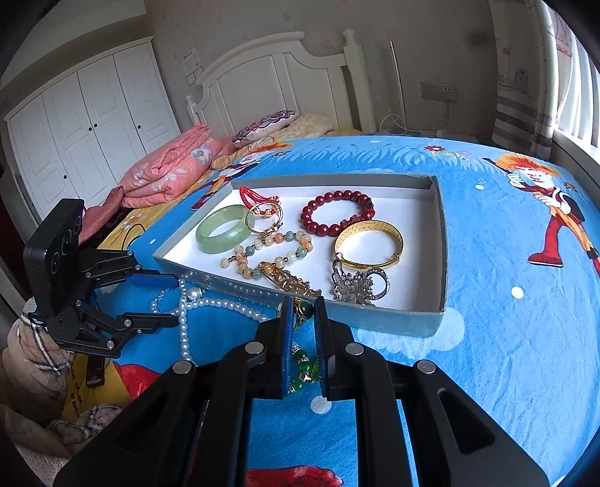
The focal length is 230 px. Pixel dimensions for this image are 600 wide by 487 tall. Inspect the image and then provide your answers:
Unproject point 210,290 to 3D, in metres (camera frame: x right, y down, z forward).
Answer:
(-0.088, 0.041, 0.209)

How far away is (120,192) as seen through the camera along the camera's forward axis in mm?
1061

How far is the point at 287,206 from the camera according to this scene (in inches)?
11.50

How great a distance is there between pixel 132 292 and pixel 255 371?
27.9 cm

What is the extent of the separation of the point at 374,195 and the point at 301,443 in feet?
0.821

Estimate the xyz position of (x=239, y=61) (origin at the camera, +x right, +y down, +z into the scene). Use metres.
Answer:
(-0.399, -1.200, 1.094)

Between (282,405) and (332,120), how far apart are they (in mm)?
1306

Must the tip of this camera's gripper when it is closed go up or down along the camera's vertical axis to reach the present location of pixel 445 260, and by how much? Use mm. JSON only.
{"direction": "up", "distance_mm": 28}

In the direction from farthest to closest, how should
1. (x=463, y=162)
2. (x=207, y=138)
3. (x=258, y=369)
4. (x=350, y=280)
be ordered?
(x=207, y=138), (x=463, y=162), (x=350, y=280), (x=258, y=369)

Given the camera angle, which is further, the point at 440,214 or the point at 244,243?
the point at 244,243

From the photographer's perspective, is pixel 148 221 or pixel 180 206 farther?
pixel 148 221

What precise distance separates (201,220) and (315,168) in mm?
205

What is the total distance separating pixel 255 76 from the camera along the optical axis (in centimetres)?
114.4

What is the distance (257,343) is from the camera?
0.081 metres

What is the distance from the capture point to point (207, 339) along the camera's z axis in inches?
6.70

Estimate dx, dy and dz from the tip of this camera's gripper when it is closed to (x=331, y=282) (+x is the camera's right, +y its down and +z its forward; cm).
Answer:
(2.3, -0.9, 5.4)

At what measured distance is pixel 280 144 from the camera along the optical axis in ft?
1.895

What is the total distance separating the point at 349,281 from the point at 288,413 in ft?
0.335

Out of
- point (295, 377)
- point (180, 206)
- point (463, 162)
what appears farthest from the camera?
point (180, 206)

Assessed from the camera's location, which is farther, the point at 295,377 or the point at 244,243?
the point at 244,243

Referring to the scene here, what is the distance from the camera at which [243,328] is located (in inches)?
6.78

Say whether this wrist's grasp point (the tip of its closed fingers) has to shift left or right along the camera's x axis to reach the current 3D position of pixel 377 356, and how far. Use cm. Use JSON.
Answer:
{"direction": "right", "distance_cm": 2.7}

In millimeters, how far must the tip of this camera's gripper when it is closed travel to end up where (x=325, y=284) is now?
57

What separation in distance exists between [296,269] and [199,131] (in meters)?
1.361

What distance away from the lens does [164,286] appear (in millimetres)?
227

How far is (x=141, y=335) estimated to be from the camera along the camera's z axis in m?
0.188

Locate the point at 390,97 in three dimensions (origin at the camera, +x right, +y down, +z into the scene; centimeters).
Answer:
(43.6, -73.4, 89.7)
